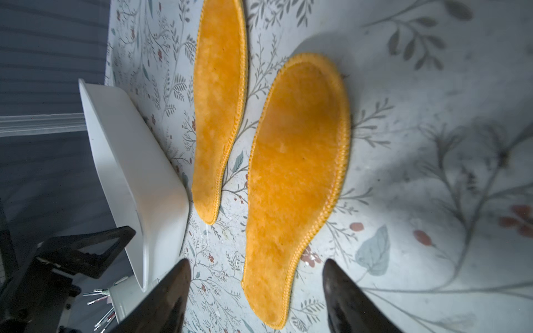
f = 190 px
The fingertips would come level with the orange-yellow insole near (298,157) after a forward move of 2.0 in.
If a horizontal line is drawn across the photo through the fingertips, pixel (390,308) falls below it.
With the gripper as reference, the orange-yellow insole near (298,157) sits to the right.
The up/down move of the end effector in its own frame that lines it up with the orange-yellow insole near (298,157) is 1.4 in up.
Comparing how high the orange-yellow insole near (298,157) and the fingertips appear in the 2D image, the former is higher.
